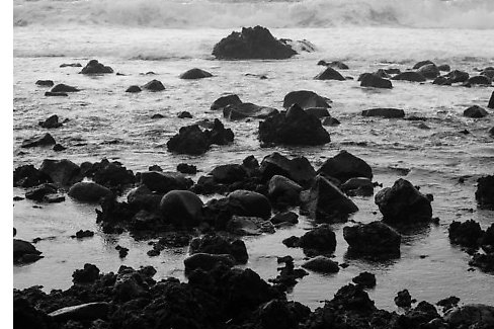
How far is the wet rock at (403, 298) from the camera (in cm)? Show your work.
Endpoints: (404, 289), (404, 308)
Actual span ≈ 18.8 cm
Span in the image = 308 - 289 = 19 px
Focal length ≈ 890 px
Depth = focal length · actual span / span in the image = 890 · 18.8 / 19 = 880.6 cm
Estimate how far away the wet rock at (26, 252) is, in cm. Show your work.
Endpoints: (13, 256), (43, 256)
Actual span ≈ 33.6 cm
Span in the image = 43 - 13 = 30 px
Depth = focal length · actual span / span in the image = 890 · 33.6 / 30 = 996.8 cm
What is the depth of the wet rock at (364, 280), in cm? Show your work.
Endpoints: (351, 280), (376, 280)
Actual span ≈ 24.8 cm
Span in the image = 376 - 351 = 25 px
Depth = focal length · actual span / span in the image = 890 · 24.8 / 25 = 882.9 cm
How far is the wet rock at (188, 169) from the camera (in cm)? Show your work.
Endpoints: (176, 166), (198, 171)
Actual span ≈ 32.7 cm
Span in the image = √((198 - 176)² + (171 - 166)²) = 23 px
Depth = focal length · actual span / span in the image = 890 · 32.7 / 23 = 1265.3 cm
